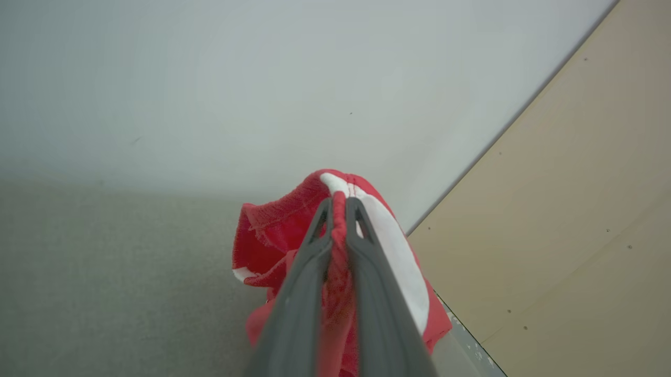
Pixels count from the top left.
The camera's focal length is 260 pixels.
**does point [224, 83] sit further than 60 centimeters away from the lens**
no

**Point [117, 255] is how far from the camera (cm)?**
Depth: 24 centimeters.

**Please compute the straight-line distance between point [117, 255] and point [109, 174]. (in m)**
Looks like 0.27 meters.

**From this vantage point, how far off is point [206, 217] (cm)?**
36 centimeters from the camera.

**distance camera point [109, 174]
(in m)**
Roughly 0.42 meters from the viewpoint.

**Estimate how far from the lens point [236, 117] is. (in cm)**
Around 47 centimeters.

